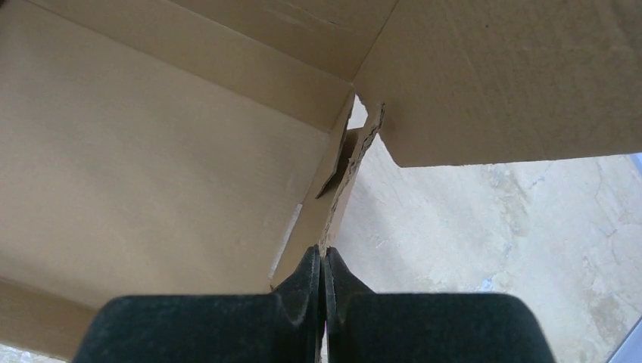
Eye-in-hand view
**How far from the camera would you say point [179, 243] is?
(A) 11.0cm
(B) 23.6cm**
B

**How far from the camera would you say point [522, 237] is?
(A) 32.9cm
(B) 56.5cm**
A

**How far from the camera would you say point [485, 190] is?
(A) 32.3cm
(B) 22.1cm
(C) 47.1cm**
A

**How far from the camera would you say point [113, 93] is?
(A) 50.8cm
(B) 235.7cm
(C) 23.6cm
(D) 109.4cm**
C

